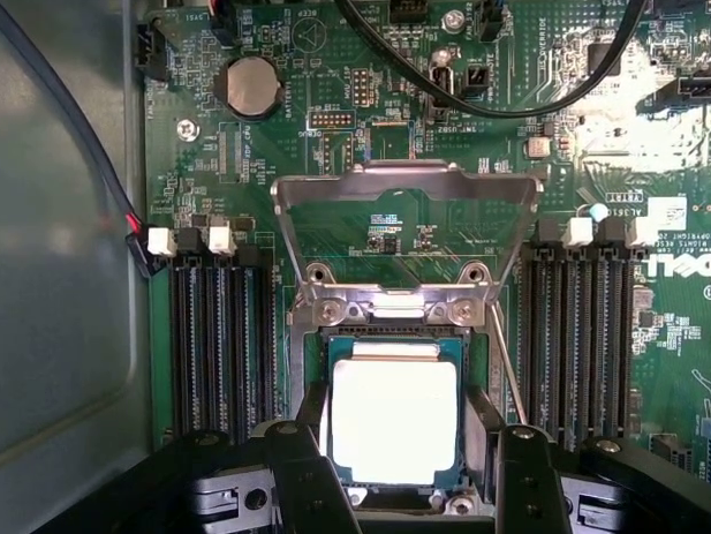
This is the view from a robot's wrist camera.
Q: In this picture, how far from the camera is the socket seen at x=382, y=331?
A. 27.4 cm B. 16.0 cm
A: B
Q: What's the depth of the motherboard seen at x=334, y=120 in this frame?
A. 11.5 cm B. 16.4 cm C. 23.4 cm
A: B
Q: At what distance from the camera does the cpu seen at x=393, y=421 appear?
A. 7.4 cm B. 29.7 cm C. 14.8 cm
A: C
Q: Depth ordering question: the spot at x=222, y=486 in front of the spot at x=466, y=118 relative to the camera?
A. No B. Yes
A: B
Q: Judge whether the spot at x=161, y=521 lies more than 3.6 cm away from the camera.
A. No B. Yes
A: B
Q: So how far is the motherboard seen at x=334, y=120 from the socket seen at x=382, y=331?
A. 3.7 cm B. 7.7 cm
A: B
